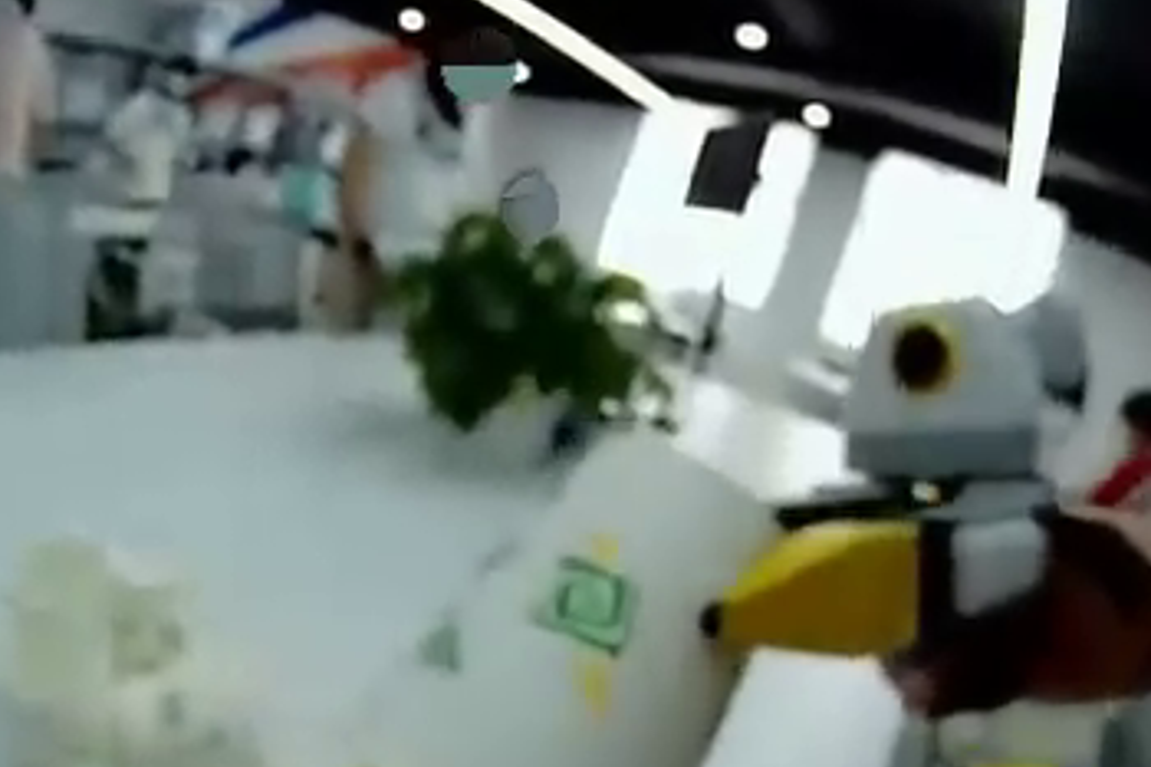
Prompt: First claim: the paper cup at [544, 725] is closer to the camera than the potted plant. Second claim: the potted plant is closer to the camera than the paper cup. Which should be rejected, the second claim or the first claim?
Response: the second claim

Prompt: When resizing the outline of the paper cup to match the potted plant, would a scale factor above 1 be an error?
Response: no

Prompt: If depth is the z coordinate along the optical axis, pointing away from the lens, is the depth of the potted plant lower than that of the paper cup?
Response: no

